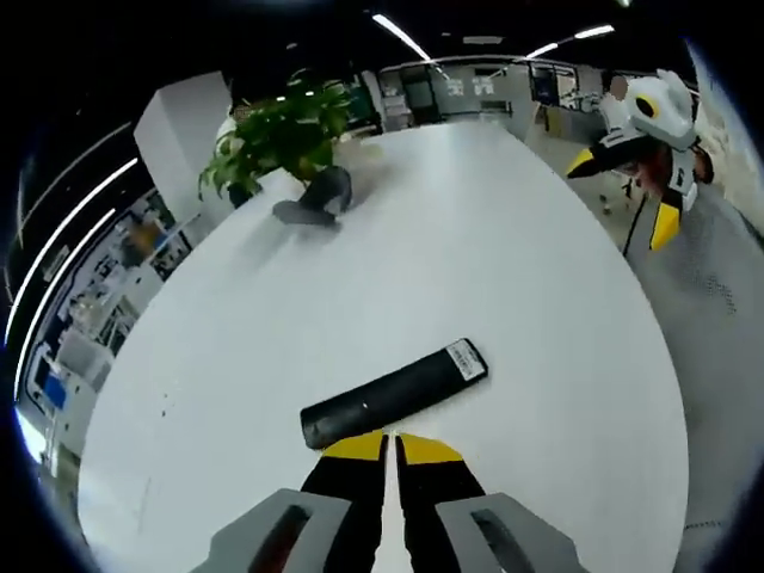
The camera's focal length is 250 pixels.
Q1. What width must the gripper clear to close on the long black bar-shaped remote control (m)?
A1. The long black bar-shaped remote control: about 0.036 metres.

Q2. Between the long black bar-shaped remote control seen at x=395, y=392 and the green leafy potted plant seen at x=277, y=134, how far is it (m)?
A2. Somewhere around 0.480 metres.

